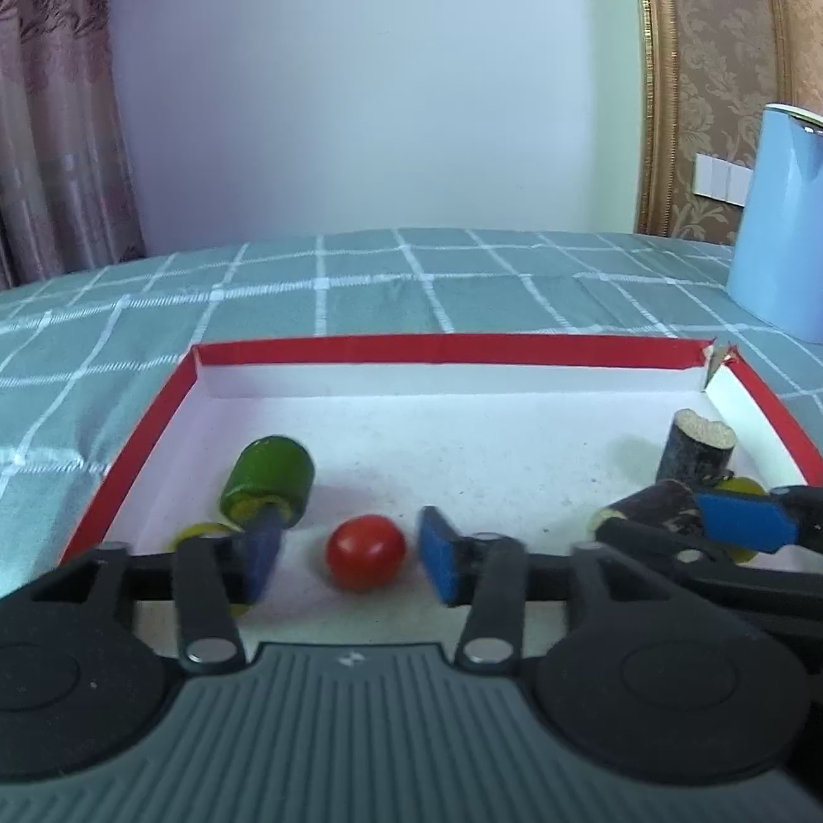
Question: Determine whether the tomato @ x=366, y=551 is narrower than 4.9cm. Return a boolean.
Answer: True

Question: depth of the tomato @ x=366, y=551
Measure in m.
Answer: Roughly 0.150m.

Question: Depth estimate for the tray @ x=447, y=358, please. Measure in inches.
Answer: Roughly 9.6in.

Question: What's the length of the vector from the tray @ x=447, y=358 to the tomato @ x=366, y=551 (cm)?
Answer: Roughly 12.7cm.

